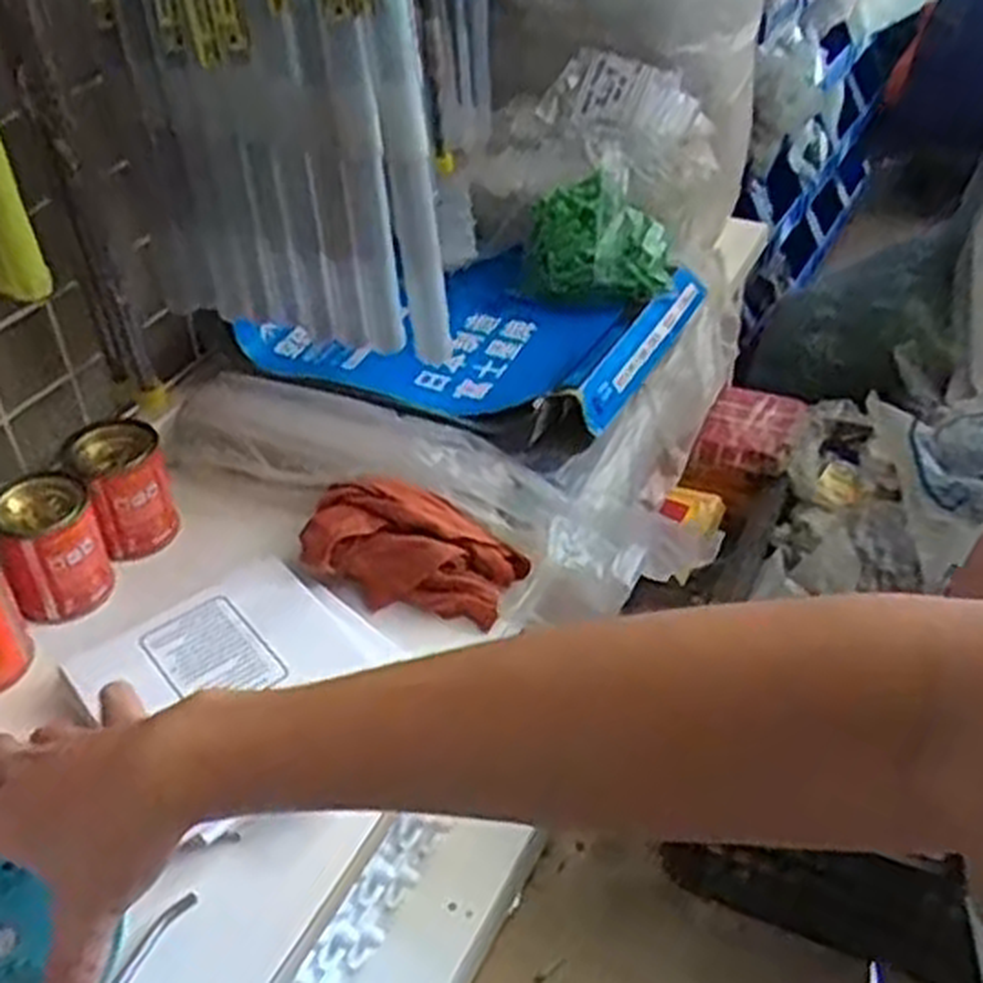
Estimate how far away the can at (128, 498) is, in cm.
63.2
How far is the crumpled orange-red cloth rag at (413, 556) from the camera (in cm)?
60.5
